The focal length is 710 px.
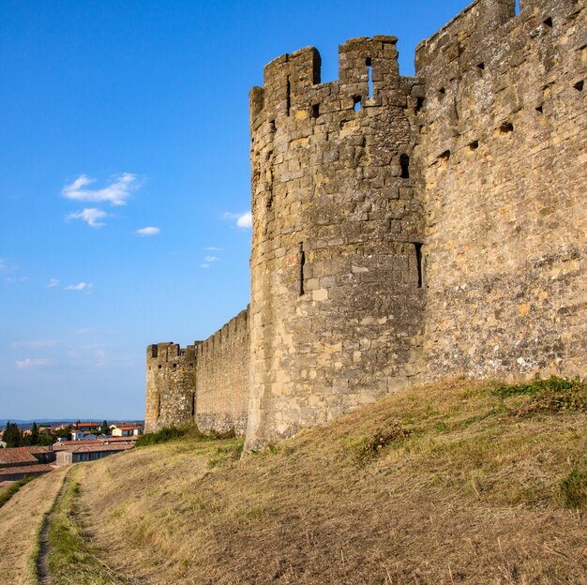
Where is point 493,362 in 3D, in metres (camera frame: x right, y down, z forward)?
(2.86, 1.00, 10.16)

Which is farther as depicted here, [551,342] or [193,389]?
[193,389]

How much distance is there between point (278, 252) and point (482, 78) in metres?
4.38

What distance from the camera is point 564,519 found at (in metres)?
4.95

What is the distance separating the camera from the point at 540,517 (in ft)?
16.6

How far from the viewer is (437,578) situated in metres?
4.54

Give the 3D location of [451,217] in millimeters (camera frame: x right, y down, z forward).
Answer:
(2510, -1199, 11297)

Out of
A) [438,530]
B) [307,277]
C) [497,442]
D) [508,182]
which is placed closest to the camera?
[438,530]

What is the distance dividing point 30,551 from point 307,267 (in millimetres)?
5968

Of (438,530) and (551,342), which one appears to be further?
(551,342)

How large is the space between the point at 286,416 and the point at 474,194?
15.5 feet

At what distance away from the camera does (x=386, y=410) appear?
10.4 meters

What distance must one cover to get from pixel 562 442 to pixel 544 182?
422cm

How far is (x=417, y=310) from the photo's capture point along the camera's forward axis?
11539mm

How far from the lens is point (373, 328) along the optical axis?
11.4m

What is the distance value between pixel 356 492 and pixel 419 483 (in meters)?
0.75

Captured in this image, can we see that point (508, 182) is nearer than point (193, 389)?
Yes

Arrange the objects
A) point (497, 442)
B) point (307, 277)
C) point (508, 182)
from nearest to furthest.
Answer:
point (497, 442) → point (508, 182) → point (307, 277)

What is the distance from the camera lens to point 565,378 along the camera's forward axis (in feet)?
29.0

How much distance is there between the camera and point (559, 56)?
9.33m

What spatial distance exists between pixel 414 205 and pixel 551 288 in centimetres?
329

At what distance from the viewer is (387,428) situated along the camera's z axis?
9.14m

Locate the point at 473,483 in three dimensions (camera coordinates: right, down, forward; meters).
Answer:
(1.53, 1.62, 6.05)
